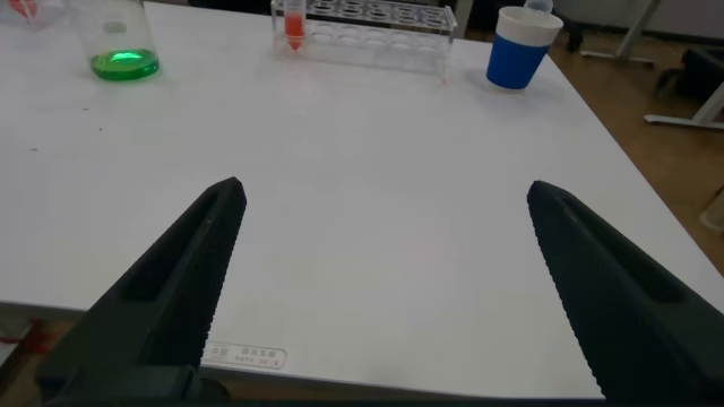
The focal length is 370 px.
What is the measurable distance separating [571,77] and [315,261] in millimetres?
2665

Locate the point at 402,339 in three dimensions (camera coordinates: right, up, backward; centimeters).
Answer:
(2.7, -8.3, -23.1)

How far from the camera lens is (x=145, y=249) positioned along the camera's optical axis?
0.858ft

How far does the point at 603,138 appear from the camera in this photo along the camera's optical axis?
43.3cm

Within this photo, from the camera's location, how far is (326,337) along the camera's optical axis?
22.8 centimetres

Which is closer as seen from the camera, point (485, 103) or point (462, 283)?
point (462, 283)

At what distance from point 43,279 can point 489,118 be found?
44.4 centimetres

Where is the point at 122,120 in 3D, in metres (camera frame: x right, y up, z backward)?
(-0.240, 0.089, -0.371)

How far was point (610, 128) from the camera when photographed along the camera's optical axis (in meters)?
1.923

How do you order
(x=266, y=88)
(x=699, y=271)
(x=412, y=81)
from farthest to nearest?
(x=412, y=81)
(x=266, y=88)
(x=699, y=271)

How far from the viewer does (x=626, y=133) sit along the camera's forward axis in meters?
1.890

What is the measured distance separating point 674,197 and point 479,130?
5.433ft

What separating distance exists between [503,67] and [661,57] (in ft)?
10.843

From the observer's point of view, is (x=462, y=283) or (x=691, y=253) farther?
(x=691, y=253)

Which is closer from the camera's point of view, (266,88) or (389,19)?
(266,88)

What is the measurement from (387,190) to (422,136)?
102 mm

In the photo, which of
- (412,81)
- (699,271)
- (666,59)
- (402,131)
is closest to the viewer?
(699,271)

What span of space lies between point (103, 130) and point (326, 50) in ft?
0.987

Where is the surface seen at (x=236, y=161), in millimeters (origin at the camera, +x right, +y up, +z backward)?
(-113, 43, -341)

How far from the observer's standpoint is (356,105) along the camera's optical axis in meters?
0.433

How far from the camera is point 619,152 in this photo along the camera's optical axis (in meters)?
0.413

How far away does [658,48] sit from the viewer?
2.929 metres

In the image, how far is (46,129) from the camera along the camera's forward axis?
348mm
